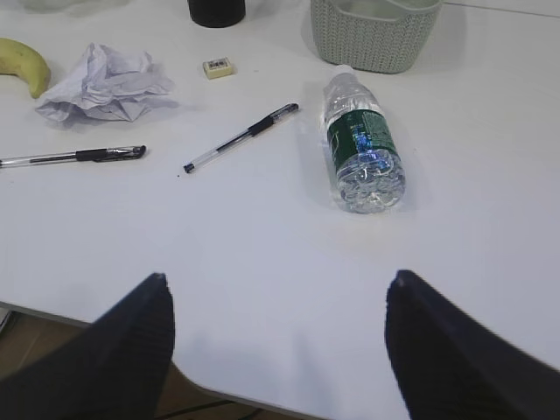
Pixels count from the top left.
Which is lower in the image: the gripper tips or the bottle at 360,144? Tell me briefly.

In the image, the gripper tips appear lower than the bottle at 360,144.

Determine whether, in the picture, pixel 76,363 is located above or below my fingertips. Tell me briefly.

Pixel 76,363 appears below the fingertips in the picture.

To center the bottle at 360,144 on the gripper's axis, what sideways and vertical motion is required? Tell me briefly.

You'd move 7.6 cm right and 4.2 cm down.

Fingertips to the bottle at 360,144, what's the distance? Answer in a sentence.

The gap between the jaw tips and the bottle at 360,144 is about 26.8 cm.

